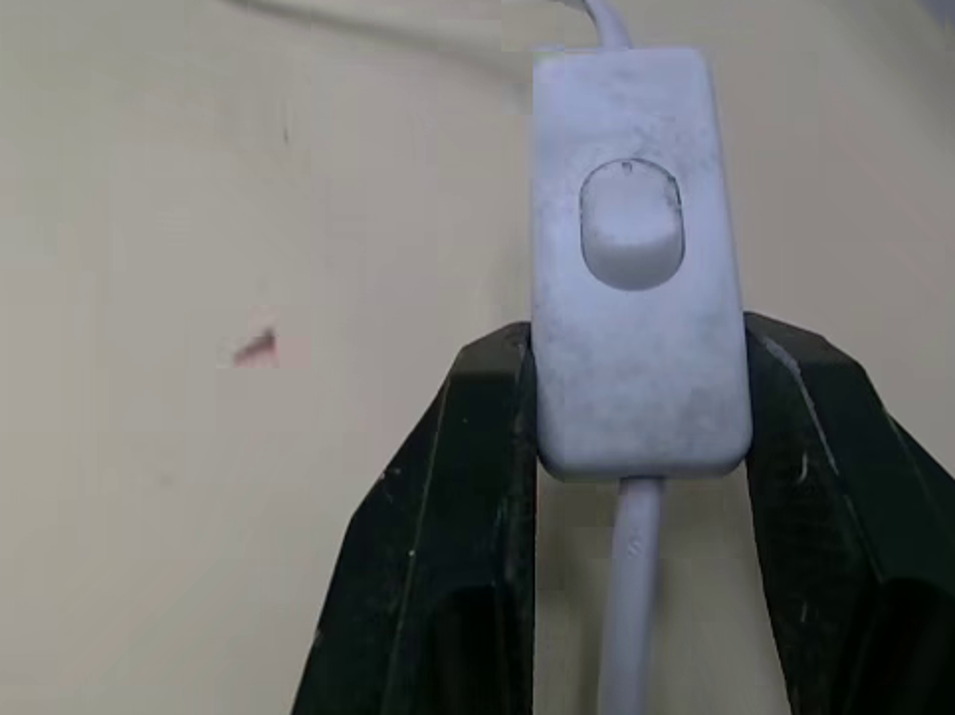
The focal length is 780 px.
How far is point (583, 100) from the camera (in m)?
0.096
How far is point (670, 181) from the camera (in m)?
0.091
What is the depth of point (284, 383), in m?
0.118
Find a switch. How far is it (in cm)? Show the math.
Pixel: (636, 242)
Opposite edges: (581, 224), (682, 224)
Size in pixels = 682 − 581 = 101 px
Real size ≈ 1.1 cm
Depth = focal length × real size ÷ size in pixels = 780 × 1.1 ÷ 101 = 8.5 cm
